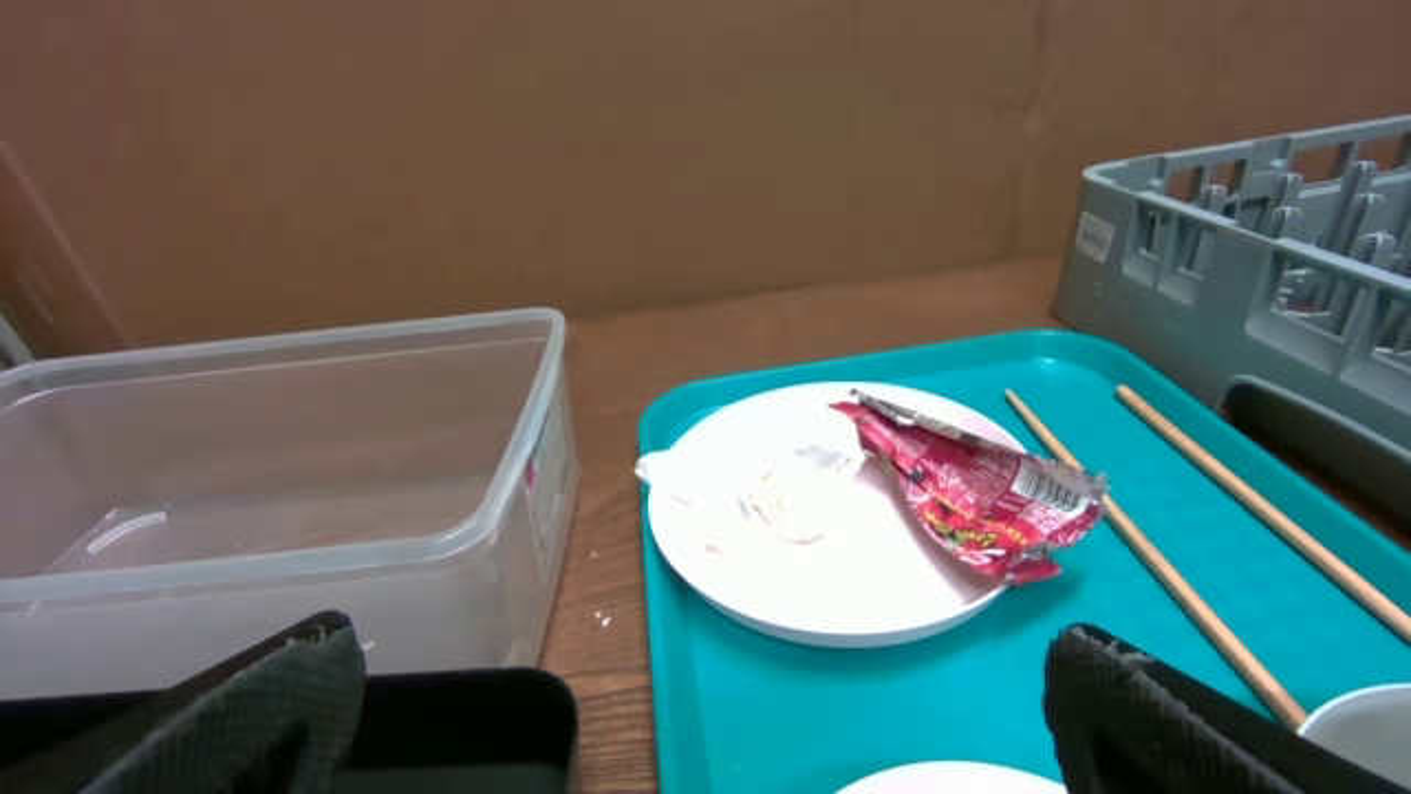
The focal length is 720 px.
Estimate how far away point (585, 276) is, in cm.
60.9
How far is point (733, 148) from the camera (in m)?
0.558
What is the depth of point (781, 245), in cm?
60.1
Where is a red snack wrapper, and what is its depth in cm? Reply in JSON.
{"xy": [1006, 506], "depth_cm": 30.7}
